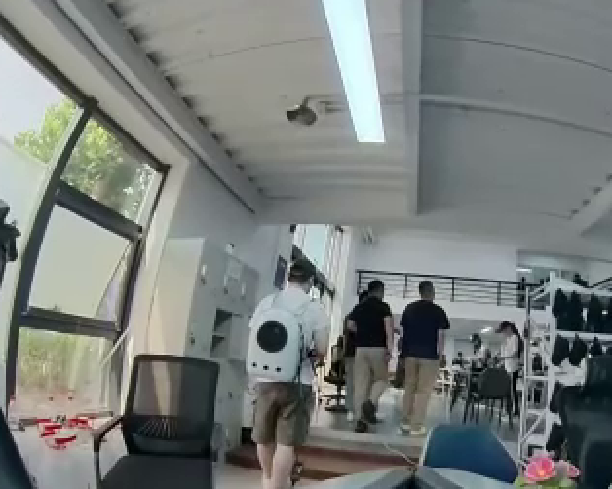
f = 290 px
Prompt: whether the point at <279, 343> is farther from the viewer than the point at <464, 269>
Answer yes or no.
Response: no

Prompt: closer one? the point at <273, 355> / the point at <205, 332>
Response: point at <273, 355>

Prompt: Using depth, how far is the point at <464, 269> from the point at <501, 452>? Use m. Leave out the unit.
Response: 4.52

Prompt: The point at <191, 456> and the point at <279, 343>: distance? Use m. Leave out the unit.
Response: 0.85

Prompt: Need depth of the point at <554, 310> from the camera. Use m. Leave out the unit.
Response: 1.90

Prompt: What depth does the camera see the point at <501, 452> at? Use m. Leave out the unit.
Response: 0.79

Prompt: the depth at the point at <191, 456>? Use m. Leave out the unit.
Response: 1.33

